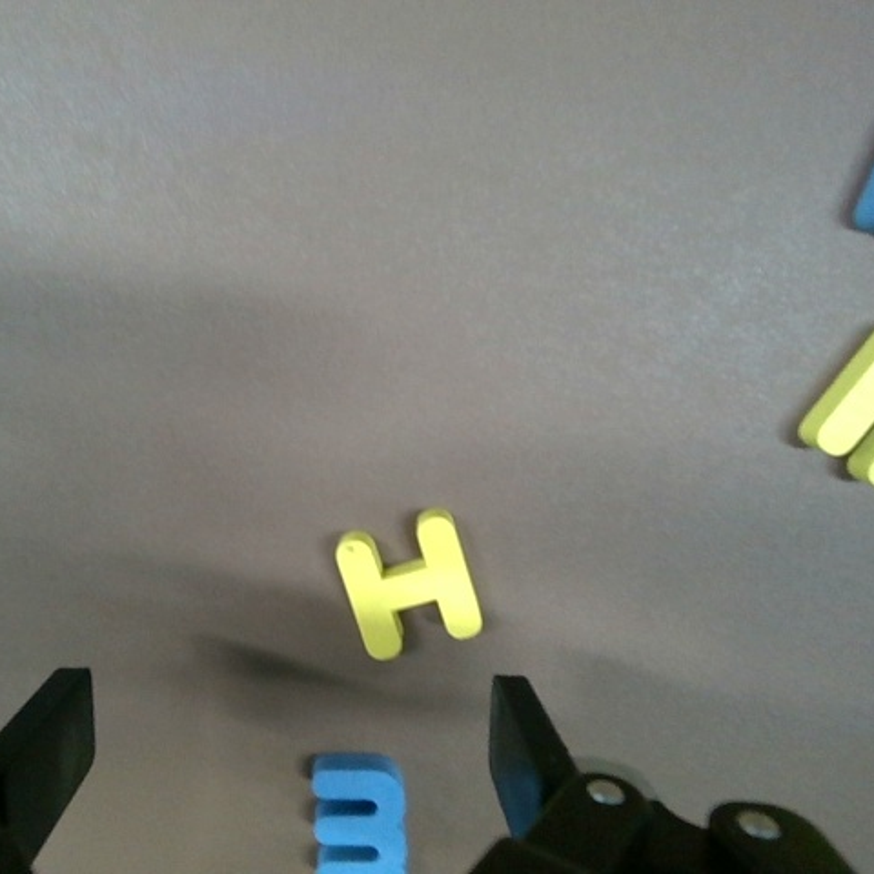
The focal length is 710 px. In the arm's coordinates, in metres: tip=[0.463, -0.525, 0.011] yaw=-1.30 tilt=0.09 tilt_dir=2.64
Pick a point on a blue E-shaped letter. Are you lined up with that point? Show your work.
Blue E-shaped letter: at (357, 816)
Where the gripper would land: (302, 672)
Offset right in the picture ≈ 0.014 m
Offset up in the picture ≈ -0.036 m
Picture right, in the arm's axes = (cos(yaw), sin(yaw)) = (cos(-1.30), sin(-1.30)) = (0.267, -0.964)
Picture up, in the arm's axes = (-sin(yaw), cos(yaw)) = (0.964, 0.267)
Move = offset right · picture right + offset up · picture up = 0.014 · (0.267, -0.964) + (-0.036) · (0.964, 0.267) = (-0.031, -0.023) m
Target = tip + move = (0.463, -0.525) + (-0.031, -0.023) = (0.432, -0.548) m
Length of the move = √((-0.031)² + (-0.023)²) = 0.039 m
Lined up (within 0.02 m)? 0.039 ≥ 0.02, so no
